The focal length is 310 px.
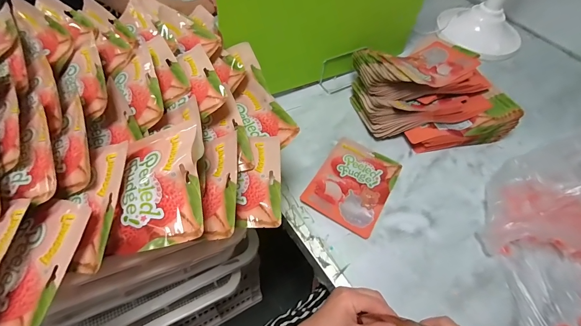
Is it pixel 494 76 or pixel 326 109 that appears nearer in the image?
pixel 326 109

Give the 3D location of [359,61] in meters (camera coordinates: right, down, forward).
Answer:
(0.171, -0.251, 0.773)

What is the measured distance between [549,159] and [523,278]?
30.7cm

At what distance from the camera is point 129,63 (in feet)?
1.665

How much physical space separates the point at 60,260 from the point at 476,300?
0.635 metres

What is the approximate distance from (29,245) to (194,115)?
24.2cm

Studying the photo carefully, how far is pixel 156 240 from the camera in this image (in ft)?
1.177

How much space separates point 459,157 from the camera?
741 mm

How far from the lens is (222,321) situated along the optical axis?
1047 millimetres

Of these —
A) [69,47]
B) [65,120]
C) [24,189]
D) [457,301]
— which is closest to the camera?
[24,189]

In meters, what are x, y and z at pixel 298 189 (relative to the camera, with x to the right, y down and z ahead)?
(0.016, 0.056, 0.666)

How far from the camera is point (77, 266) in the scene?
34.9 centimetres

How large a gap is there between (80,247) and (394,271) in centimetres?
49.6

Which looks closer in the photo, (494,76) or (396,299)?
(396,299)

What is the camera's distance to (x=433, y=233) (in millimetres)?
625

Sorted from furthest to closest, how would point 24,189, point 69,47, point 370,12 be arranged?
point 370,12, point 69,47, point 24,189

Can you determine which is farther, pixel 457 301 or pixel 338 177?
pixel 338 177

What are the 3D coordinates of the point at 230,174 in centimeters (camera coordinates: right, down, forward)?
(-8.1, 1.5, 41.9)

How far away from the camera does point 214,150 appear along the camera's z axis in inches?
18.09

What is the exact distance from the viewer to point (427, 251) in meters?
0.605

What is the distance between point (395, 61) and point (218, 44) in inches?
17.80

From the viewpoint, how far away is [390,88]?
28.21 inches

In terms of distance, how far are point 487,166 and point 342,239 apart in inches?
15.86
